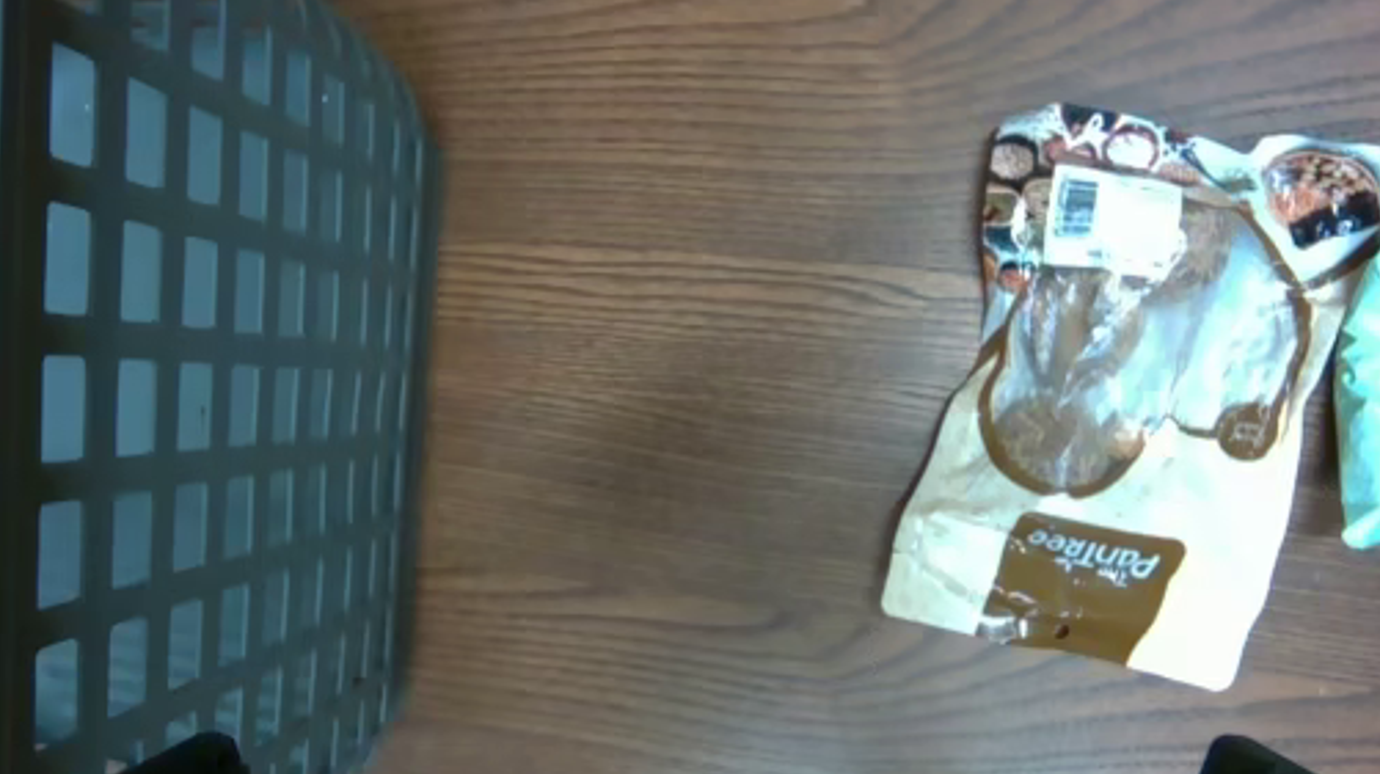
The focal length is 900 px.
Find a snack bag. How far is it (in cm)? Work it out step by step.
Location: (1097, 513)
Edge pixels: (1074, 651), (1201, 138)
Span in pixels = sqrt((1201 - 1074)**2 + (651 - 138)**2) = 528 px
Actual span ~ 21.8 cm
Depth = focal length * actual span / span in pixels = 900 * 21.8 / 528 = 37.2 cm
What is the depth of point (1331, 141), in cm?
36.5
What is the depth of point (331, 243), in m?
0.342
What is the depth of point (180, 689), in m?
0.276
